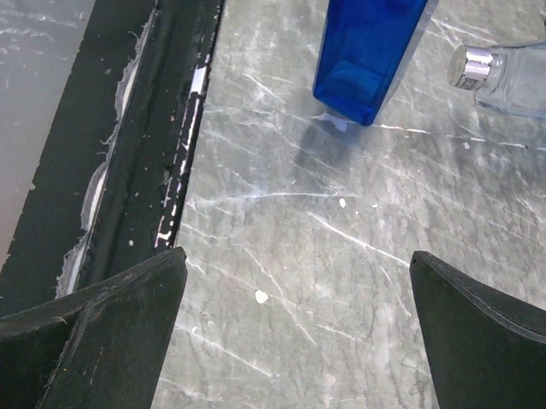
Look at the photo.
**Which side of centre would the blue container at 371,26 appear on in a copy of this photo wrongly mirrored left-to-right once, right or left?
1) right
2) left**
2

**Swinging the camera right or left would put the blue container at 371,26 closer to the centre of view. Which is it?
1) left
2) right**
2

